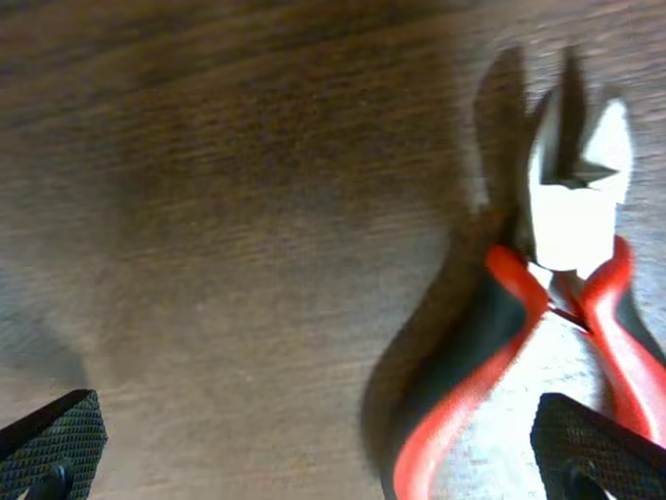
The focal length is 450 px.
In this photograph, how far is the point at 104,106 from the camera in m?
0.070

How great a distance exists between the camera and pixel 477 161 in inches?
3.12

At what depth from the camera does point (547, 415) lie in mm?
92

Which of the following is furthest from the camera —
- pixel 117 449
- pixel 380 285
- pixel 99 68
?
pixel 117 449

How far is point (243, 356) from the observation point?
0.099 m

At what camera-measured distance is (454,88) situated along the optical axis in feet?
0.238

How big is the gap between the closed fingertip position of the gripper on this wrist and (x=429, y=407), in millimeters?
25

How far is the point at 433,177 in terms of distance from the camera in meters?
0.080

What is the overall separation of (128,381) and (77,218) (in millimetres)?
42

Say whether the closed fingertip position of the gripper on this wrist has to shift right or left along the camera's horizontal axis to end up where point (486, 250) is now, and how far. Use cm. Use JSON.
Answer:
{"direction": "right", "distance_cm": 3.4}

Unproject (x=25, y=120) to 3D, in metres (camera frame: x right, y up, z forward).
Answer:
(-0.050, 0.021, 0.070)

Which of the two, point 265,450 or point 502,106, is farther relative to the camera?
point 265,450

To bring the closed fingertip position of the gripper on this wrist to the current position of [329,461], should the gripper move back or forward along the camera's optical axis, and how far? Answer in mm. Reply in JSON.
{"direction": "forward", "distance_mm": 26}

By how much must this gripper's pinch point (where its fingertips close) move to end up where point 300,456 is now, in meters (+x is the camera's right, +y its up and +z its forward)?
(-0.004, -0.020, 0.024)

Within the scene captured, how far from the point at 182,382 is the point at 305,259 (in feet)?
0.144

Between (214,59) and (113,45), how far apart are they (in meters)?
0.015

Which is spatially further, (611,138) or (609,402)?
(609,402)

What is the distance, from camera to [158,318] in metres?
0.093

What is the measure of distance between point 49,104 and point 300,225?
1.80 inches

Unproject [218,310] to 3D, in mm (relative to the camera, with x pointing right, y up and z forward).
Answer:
(-24, -12, 92)

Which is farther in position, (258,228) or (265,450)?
(265,450)

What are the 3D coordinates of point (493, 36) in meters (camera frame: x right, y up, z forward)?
(0.024, 0.032, 0.069)

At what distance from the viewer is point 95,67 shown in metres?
0.067

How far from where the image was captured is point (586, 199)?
7.3cm

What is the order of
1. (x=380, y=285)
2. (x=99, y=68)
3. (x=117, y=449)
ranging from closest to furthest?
(x=99, y=68), (x=380, y=285), (x=117, y=449)

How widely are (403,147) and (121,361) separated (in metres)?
0.076
